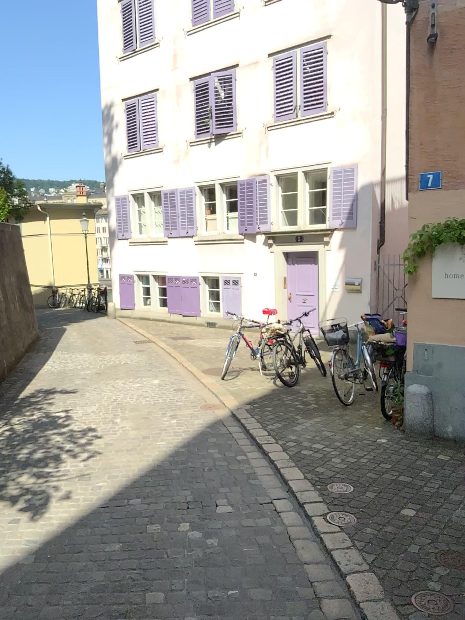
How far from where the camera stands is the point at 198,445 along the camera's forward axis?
4801 mm

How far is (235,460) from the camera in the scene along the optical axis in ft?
14.5

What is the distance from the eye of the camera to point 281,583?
8.76 feet

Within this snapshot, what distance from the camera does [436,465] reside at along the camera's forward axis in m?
4.20

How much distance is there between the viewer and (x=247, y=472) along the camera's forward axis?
13.6 feet

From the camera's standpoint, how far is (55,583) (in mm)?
2639

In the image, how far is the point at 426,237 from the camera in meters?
4.77

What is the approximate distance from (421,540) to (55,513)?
2299 mm

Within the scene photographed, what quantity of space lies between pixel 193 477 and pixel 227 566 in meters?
1.29

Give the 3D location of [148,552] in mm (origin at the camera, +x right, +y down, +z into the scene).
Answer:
(-489, 1393, 2959)

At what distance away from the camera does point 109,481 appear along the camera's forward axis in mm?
3967

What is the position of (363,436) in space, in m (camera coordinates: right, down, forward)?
(1.24, 1.22, 4.95)

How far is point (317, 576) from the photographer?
2.72 metres

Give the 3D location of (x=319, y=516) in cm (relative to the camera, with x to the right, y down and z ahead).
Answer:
(56, 135, 336)
